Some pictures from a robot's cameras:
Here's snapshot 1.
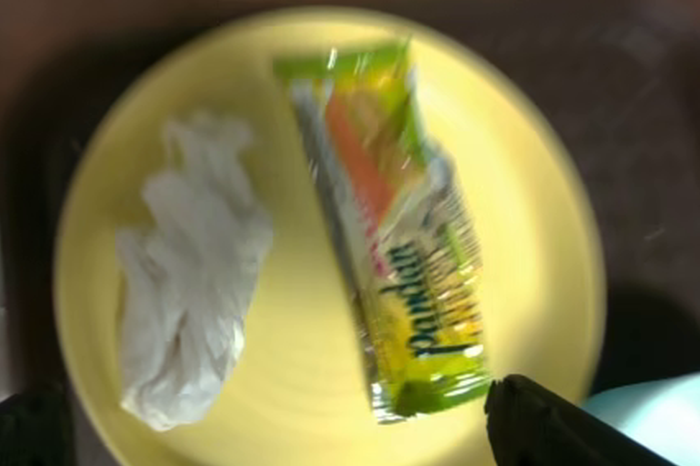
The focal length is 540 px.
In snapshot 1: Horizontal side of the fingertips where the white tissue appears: left
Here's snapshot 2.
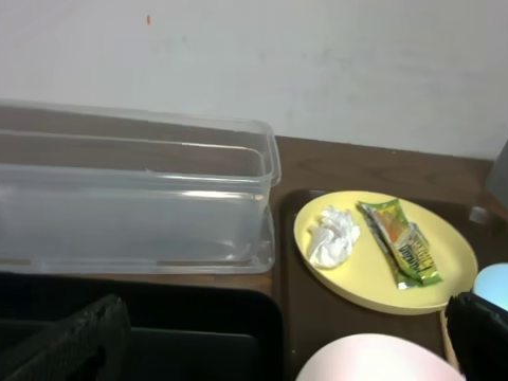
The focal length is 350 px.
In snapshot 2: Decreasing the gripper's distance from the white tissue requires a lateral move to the right.
